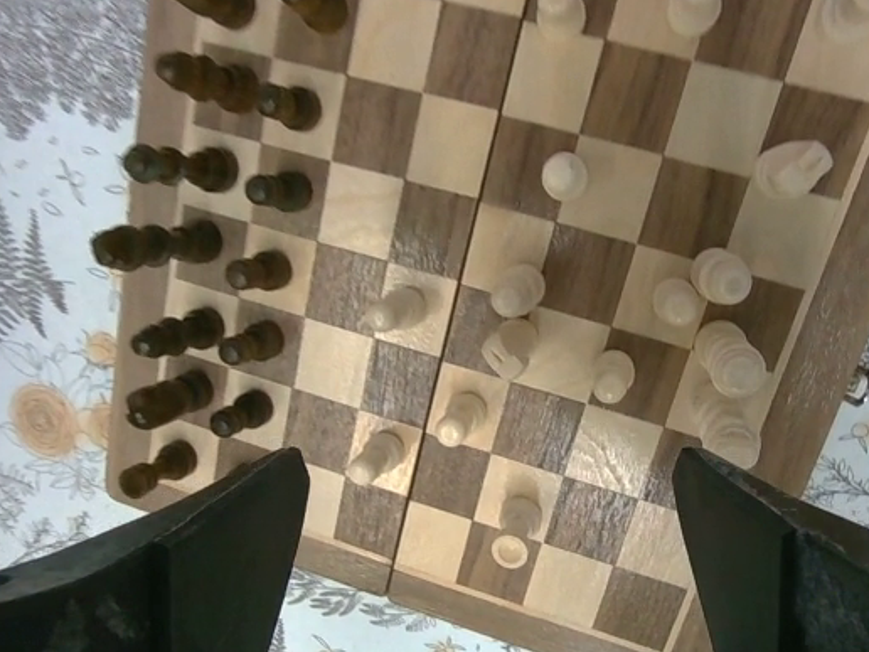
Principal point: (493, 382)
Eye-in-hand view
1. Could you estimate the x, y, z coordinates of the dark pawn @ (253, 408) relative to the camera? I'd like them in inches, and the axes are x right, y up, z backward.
(-3.9, -0.4, -10.6)
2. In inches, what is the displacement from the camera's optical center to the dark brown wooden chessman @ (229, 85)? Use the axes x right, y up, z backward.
(-3.7, 4.2, -9.2)
